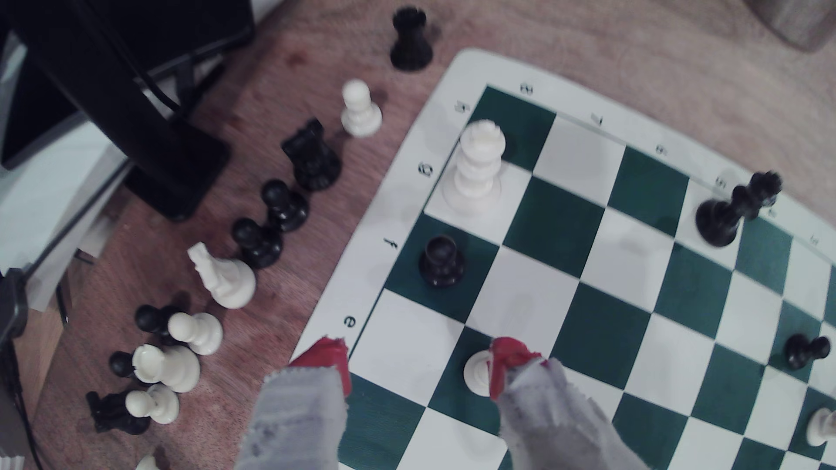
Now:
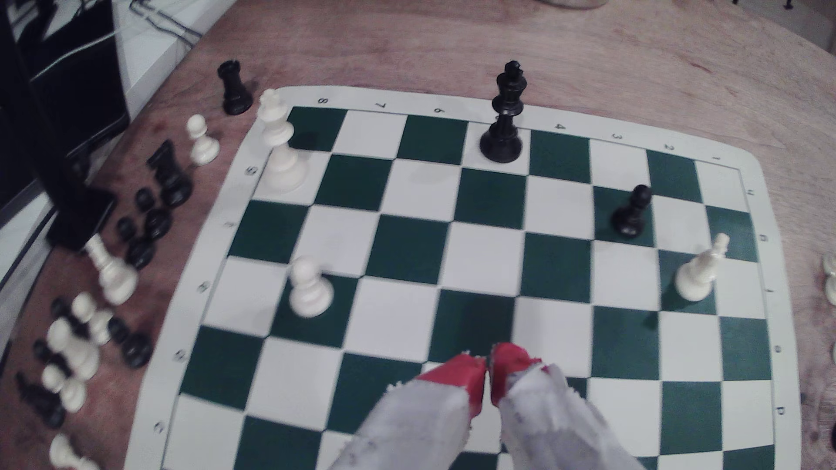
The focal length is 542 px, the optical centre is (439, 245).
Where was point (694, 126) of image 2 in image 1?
out of view
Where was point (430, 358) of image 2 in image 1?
hidden
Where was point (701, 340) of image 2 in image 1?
out of view
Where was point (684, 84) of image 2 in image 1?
out of view
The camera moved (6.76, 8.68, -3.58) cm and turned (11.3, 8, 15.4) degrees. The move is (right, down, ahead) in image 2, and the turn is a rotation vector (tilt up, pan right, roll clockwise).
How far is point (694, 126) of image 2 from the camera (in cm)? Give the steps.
Match in image 1: out of view, so can't triangulate
Depth ≈ 28.9 cm
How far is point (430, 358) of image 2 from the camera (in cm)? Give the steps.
Match in image 1: hidden, so can't triangulate
Depth ≈ 21.5 cm
